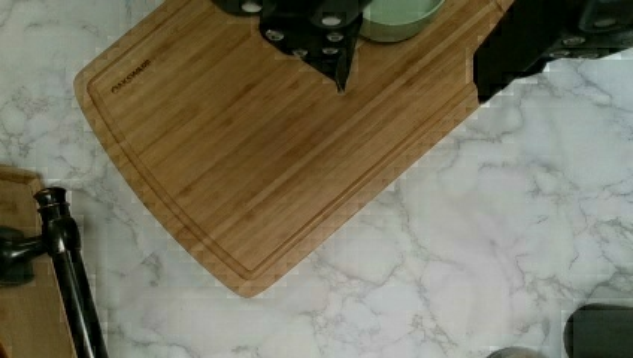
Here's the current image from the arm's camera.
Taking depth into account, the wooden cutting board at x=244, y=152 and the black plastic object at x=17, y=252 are 20.9 cm apart.
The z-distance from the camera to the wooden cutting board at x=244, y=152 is 46.2 cm.
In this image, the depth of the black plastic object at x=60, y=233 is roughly 37.9 cm.
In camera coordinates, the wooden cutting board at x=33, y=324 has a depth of 39.0 cm.
